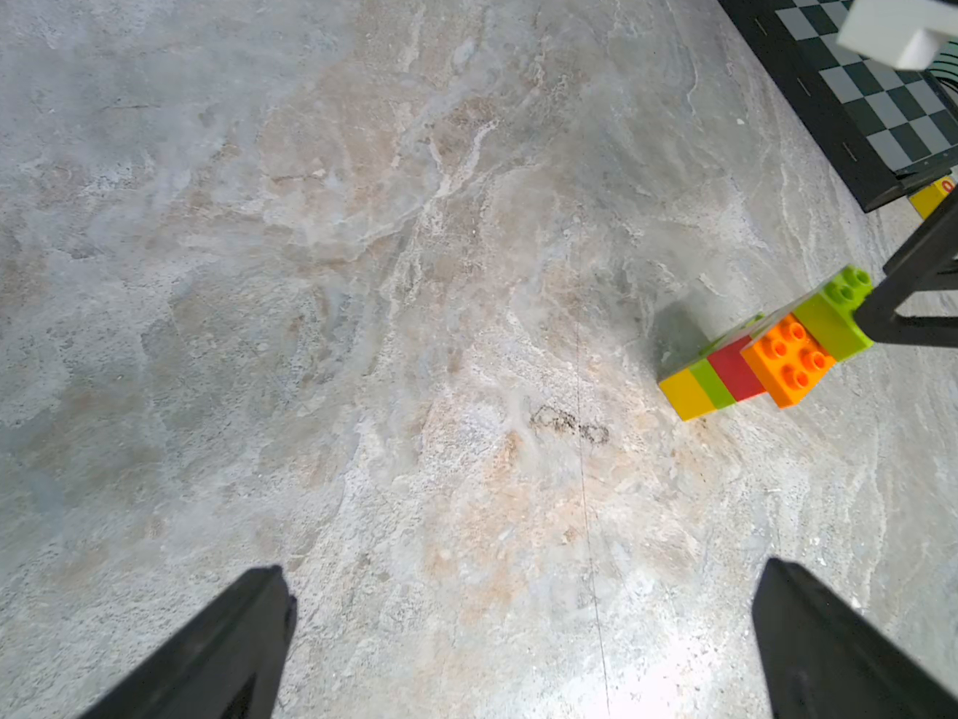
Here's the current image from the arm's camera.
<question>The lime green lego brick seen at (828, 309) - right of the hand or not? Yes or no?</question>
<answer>Yes</answer>
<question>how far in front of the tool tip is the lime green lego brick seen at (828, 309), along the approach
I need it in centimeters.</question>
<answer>16.5 cm.</answer>
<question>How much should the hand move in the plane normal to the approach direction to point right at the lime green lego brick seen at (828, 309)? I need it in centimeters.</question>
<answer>Right: 16.0 cm and down: 2.8 cm.</answer>
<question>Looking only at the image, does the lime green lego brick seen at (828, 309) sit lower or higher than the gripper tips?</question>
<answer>Higher.</answer>
